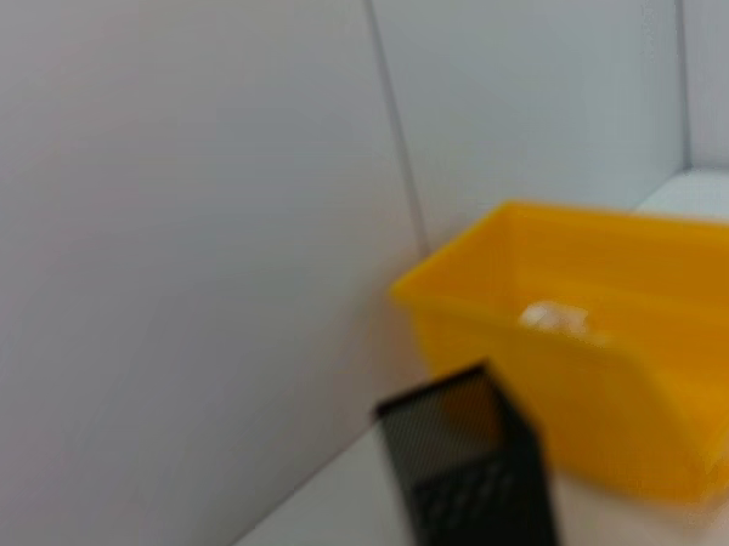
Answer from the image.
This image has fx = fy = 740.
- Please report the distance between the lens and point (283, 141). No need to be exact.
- 0.47m
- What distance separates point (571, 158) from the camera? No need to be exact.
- 0.69m
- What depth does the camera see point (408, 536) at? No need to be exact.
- 0.47m
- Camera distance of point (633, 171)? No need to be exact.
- 0.77m
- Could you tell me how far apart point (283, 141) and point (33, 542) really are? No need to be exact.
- 0.27m
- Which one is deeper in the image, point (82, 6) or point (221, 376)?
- point (221, 376)
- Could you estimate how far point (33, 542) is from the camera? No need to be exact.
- 0.41m
